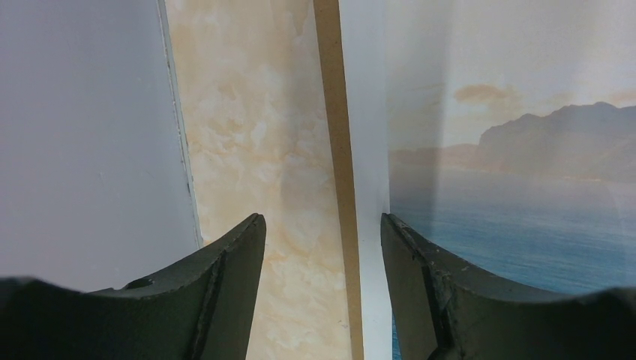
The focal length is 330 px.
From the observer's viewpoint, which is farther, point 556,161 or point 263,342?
point 263,342

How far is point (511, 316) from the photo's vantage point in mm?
48

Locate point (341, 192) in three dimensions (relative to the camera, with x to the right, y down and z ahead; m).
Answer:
(0.009, 0.006, 0.160)

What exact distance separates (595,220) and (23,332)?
0.154 metres

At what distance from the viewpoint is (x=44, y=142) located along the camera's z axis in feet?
0.594

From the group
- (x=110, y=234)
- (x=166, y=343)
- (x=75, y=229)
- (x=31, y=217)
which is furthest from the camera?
(x=110, y=234)

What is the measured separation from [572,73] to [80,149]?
25.2 centimetres

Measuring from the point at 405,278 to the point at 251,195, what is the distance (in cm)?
10.8

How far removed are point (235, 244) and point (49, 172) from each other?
6.15 inches

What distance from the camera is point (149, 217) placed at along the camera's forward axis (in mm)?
254

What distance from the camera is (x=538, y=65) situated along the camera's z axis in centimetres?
11.0

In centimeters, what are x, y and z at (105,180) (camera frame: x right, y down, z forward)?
(-14.7, 0.0, 21.7)

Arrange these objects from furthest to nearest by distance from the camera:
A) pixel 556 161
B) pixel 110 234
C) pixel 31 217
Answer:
pixel 110 234, pixel 31 217, pixel 556 161

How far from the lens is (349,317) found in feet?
0.602

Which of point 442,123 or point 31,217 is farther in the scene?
point 31,217

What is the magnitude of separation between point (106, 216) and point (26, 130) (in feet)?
0.235

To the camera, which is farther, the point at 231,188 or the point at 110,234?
the point at 110,234

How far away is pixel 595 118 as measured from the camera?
0.353ft

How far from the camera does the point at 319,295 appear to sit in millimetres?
188

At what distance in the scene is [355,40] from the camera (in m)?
0.133

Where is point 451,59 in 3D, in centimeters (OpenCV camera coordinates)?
(4.8, -4.5, 12.0)

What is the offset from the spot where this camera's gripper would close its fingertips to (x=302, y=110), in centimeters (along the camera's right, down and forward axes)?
(-1.0, -5.3, 0.6)

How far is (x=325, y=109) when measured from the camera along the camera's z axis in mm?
150

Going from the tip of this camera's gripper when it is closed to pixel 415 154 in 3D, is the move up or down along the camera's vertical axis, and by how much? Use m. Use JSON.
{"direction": "up", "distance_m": 0.030}

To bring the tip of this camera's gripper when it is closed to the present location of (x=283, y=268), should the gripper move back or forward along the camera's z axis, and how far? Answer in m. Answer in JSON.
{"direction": "forward", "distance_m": 0.045}

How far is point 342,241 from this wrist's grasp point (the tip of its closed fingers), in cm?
2.5

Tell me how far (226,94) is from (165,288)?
127mm
